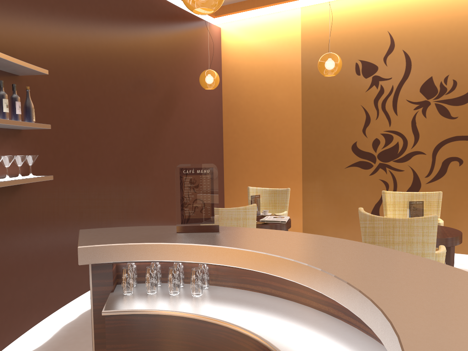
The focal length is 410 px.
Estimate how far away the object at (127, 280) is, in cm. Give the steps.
Opposite edges: (127, 266), (127, 295)
Actual span ≈ 15.7 cm
Span in the image = 295 − 266 = 29 px
Distance = focal length × actual span ÷ span in the image = 410 × 15.7 ÷ 29 = 222.0 cm
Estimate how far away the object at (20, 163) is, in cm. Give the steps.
Opposite edges: (25, 155), (19, 177)
Actual span ≈ 17.7 cm
Span in the image = √((25 − 19)² + (177 − 155)²) = 23 px
Distance = focal length × actual span ÷ span in the image = 410 × 17.7 ÷ 23 = 315.5 cm
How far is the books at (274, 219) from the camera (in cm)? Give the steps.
Opposite edges: (261, 218), (288, 219)
Actual span ≈ 34.9 cm
Span in the image = √((288 − 261)² + (219 − 218)²) = 27 px
Distance = focal length × actual span ÷ span in the image = 410 × 34.9 ÷ 27 = 530.0 cm
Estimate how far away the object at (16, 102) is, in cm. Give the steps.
Opposite edges: (14, 83), (15, 120)
Actual span ≈ 28.3 cm
Span in the image = √((15 − 14)² + (120 − 83)²) = 37 px
Distance = focal length × actual span ÷ span in the image = 410 × 28.3 ÷ 37 = 313.6 cm
